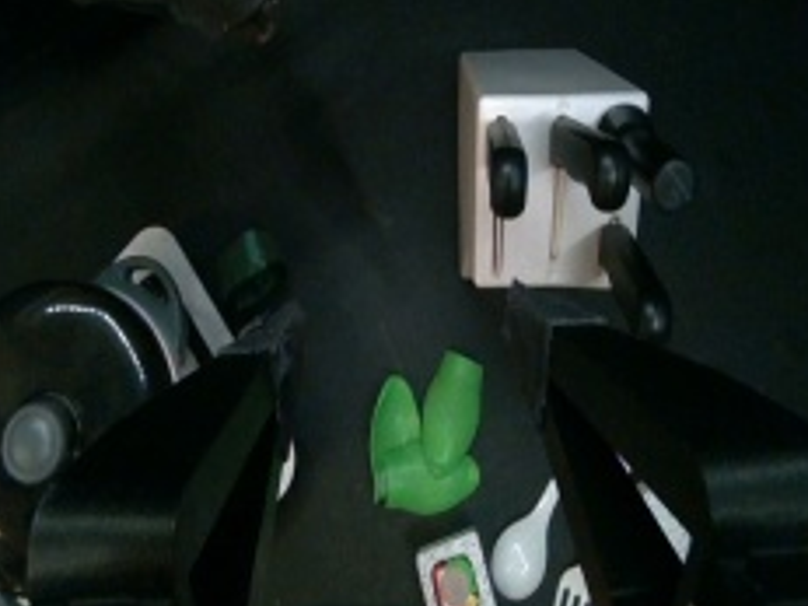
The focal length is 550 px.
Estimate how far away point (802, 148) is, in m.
0.35
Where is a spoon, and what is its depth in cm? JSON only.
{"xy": [519, 555], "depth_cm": 31.9}
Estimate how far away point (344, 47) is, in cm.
39.7
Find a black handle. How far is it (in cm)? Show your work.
Pixel: (589, 159)
Edge pixels: (574, 177), (611, 140)
Apparent size = √((611 − 574)² + (177 − 140)²) = 52 px
Actual size ≈ 1.8 cm
Depth = focal length × actual size / apparent size = 550 × 1.8 / 52 = 19.0 cm
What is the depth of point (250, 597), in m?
0.10
